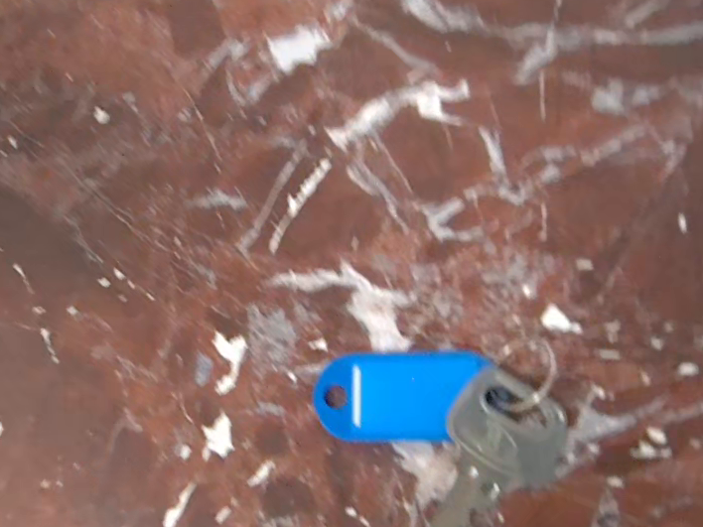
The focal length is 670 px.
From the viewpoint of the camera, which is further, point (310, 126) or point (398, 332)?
point (310, 126)

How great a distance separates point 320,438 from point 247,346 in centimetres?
3.4

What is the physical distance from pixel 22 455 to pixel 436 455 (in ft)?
0.430

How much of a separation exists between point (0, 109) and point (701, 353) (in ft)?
0.834

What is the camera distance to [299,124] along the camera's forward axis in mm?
221

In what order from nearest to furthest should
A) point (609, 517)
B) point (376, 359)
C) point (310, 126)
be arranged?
point (609, 517) → point (376, 359) → point (310, 126)

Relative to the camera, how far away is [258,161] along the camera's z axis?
219mm

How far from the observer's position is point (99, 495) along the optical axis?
192 mm

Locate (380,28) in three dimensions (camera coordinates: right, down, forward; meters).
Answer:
(0.007, -0.071, 0.226)

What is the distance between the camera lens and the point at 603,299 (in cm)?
18.1

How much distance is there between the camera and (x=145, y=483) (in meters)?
0.190

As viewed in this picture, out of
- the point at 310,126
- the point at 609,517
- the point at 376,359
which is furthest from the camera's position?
the point at 310,126

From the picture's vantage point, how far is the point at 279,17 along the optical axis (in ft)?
0.782

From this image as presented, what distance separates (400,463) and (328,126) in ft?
0.329

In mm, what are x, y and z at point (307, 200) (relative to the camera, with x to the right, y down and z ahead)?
(-16, -18, 210)

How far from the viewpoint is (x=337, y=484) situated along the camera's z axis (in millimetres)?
178

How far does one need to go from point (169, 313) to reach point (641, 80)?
147 mm

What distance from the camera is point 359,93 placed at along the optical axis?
21.9 centimetres

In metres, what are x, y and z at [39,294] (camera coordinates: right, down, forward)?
(-0.112, 0.010, 0.223)

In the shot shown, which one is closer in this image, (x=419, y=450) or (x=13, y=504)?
(x=419, y=450)

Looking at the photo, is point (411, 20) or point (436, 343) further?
point (411, 20)

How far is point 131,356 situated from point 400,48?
4.95 inches

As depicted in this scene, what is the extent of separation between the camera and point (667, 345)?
0.174m
